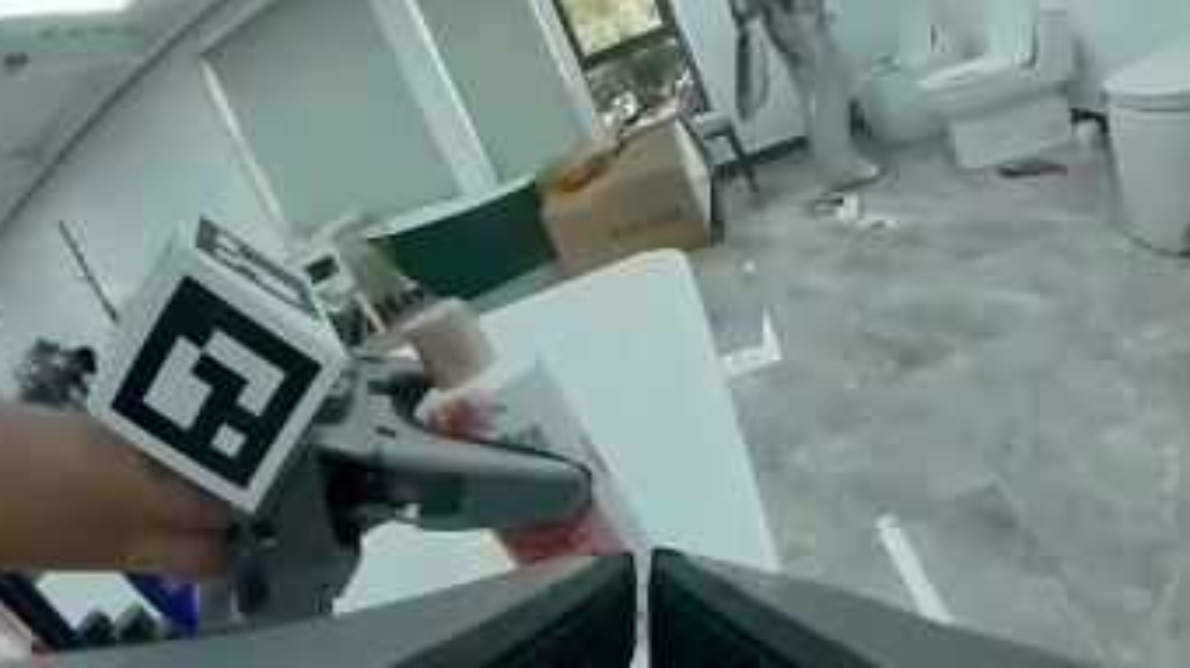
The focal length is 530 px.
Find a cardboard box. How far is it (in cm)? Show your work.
Pixel: (652, 197)
Opposite edges: (554, 239), (708, 172)
Apparent size = √((708 − 554)² + (239 − 172)²) = 168 px
Physical size ≈ 85.1 cm
Distance = focal length × physical size ÷ apparent size = 530 × 85.1 ÷ 168 = 268.5 cm
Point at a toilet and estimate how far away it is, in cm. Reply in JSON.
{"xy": [1002, 106], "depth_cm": 210.8}
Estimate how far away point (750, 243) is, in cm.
245.4
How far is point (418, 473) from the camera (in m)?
0.18
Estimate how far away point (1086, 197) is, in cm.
163.5
